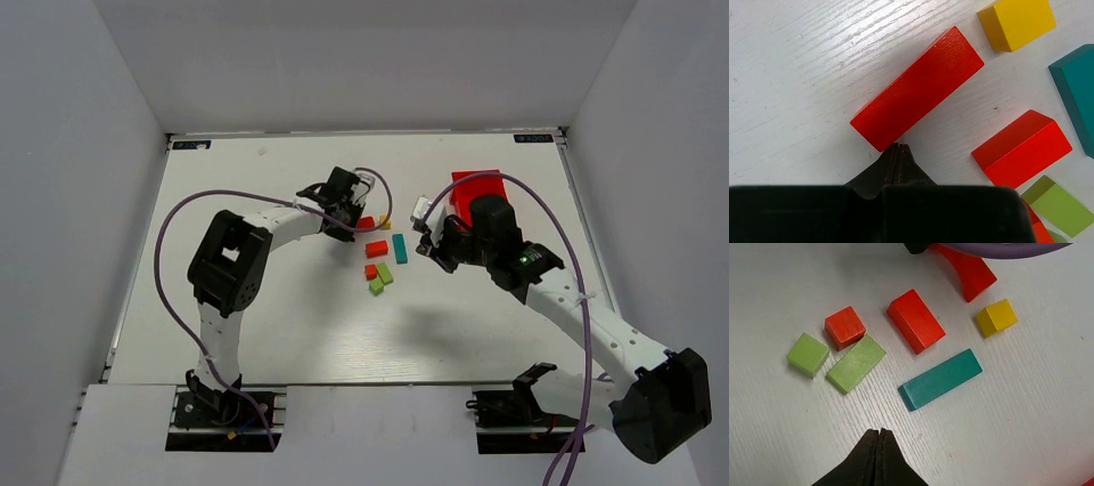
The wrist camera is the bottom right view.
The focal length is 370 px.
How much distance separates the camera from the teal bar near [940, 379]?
roughly 328 millimeters
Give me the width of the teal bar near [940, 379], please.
roughly 24 millimeters
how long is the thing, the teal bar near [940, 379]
roughly 78 millimeters
